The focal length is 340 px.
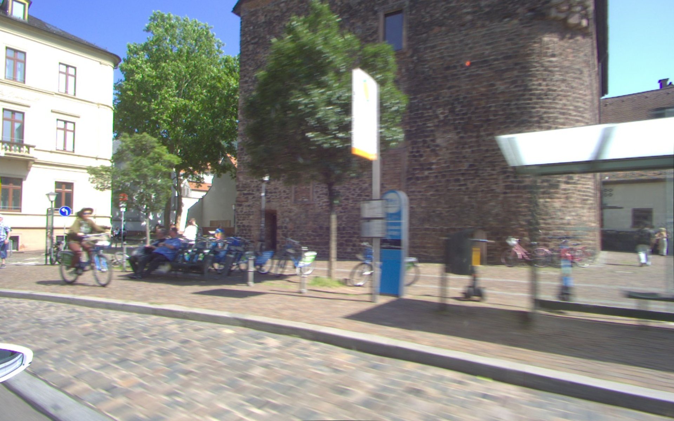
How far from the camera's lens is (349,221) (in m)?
17.2

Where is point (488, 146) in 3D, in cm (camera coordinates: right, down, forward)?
(637, -287, 1452)

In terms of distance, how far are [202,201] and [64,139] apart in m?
33.5

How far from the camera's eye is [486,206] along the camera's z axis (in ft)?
47.3

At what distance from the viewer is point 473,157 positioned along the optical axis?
1479cm

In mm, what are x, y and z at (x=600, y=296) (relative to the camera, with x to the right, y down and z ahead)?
(5764, 1677, 7562)

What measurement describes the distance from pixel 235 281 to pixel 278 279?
1222 mm

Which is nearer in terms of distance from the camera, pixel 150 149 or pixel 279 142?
pixel 279 142

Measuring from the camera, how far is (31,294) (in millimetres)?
6663

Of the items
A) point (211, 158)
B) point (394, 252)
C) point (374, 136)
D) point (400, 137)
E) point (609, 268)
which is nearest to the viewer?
point (374, 136)

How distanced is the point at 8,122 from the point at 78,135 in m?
3.59

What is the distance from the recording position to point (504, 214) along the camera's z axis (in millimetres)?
14127

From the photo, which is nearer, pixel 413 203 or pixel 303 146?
pixel 303 146

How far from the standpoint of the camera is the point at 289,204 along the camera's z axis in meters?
18.7

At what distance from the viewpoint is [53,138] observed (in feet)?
77.1

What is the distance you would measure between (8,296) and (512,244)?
15.1m

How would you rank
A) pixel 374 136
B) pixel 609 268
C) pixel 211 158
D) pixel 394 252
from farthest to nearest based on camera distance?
pixel 211 158 > pixel 609 268 > pixel 394 252 > pixel 374 136

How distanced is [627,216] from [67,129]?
130ft

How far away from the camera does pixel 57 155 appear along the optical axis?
23.6m

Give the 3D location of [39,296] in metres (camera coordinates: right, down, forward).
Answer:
(-5.66, 1.46, 6.54)

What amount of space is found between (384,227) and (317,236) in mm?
12012

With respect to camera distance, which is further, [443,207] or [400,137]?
[443,207]

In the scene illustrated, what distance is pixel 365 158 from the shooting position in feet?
19.7
